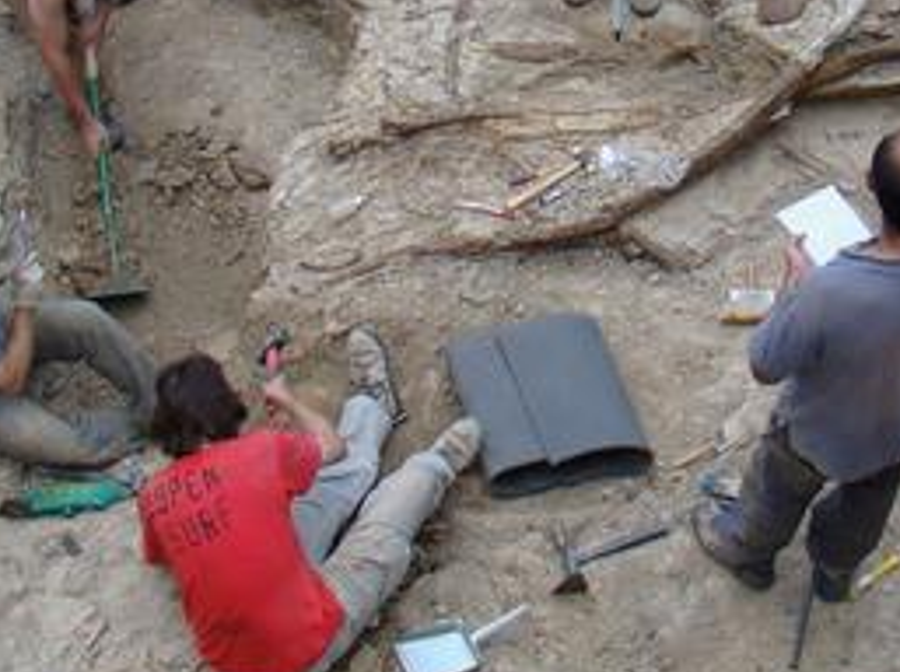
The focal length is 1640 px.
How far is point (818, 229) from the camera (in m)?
5.500
